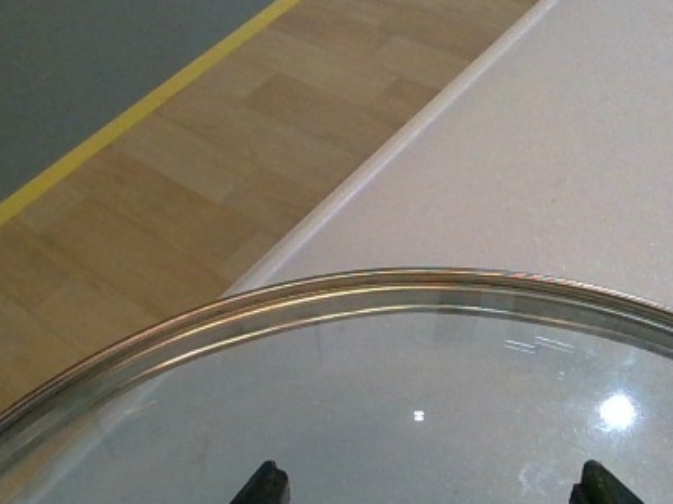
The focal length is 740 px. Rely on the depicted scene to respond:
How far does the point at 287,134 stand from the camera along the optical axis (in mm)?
1614

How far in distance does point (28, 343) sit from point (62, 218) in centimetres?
31.1

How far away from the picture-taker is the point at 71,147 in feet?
5.31

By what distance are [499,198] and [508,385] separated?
111mm

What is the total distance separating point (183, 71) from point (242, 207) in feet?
1.61

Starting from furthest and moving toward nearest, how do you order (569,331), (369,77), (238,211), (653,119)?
1. (369,77)
2. (238,211)
3. (653,119)
4. (569,331)

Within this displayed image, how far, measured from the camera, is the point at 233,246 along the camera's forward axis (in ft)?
4.61

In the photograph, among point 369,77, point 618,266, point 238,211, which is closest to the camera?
point 618,266

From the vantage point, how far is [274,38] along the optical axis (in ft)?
6.15

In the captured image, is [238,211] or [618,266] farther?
[238,211]

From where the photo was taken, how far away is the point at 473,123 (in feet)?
1.01

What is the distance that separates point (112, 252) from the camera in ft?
4.71

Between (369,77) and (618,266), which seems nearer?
(618,266)

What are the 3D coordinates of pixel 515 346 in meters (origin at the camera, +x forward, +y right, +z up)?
(0.181, 0.044, -0.024)

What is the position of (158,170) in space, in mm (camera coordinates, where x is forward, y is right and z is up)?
(1586, -370, 168)

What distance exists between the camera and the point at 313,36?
1.85 m

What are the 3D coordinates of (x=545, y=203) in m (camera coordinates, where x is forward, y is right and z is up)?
(0.275, 0.077, 0.018)

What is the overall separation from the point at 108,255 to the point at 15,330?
217mm

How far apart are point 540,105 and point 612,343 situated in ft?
0.54

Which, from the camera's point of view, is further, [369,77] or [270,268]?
[369,77]

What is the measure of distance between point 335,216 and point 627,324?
134 millimetres

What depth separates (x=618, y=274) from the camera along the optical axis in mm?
249

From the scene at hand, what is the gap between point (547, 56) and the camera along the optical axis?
1.093 feet
